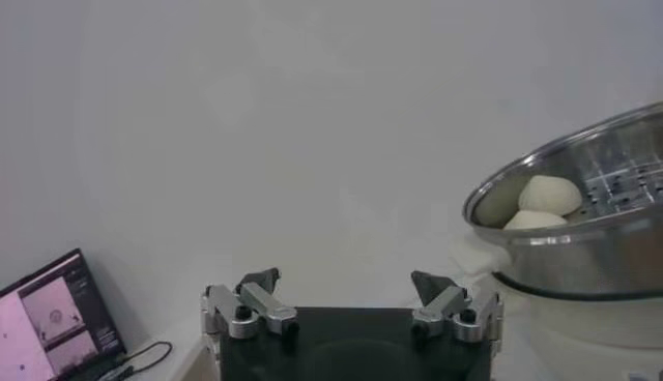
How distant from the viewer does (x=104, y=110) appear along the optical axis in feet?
2.383

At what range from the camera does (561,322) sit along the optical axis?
33.6cm

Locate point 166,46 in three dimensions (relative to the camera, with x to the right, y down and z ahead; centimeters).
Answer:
(-34.4, -30.1, 69.7)

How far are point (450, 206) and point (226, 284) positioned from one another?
514mm

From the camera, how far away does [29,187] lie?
763 mm

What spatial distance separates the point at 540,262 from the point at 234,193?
0.582 meters

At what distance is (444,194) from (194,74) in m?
0.573

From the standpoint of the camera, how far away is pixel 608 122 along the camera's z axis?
46.3 cm

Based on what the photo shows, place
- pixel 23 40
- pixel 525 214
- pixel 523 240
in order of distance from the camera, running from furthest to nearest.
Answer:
pixel 23 40, pixel 525 214, pixel 523 240

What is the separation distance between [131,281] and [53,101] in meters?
0.427

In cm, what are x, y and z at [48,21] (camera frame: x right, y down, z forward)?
(-59.8, -35.8, 70.9)

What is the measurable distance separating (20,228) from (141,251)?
11.53 inches

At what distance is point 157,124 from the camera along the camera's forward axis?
2.367 ft

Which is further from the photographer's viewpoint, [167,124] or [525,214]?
[167,124]

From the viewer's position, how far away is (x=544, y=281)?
0.322 m

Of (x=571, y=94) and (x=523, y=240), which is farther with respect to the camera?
(x=571, y=94)

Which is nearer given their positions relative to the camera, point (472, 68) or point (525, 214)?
point (525, 214)

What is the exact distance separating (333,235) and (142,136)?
1.514ft

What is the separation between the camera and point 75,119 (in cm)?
73.4

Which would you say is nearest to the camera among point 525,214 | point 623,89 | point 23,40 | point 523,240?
point 523,240

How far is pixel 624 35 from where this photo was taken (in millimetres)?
623

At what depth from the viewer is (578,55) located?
0.633 metres

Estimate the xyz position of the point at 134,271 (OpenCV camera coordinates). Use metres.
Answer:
(-0.453, 0.181, 0.772)
